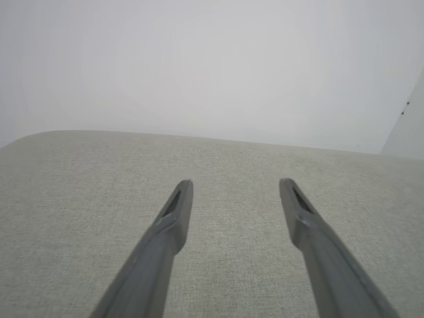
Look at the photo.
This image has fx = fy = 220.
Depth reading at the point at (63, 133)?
Around 48.1 centimetres.
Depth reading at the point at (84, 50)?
Around 54.8 centimetres.
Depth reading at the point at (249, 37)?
Around 54.4 centimetres.
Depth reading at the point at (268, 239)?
Around 25.3 centimetres.
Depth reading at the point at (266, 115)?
Around 65.2 centimetres.
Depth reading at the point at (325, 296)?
Around 6.0 centimetres.
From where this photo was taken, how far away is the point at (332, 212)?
Around 29.5 centimetres.
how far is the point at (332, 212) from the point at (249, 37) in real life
Around 47.0 centimetres.
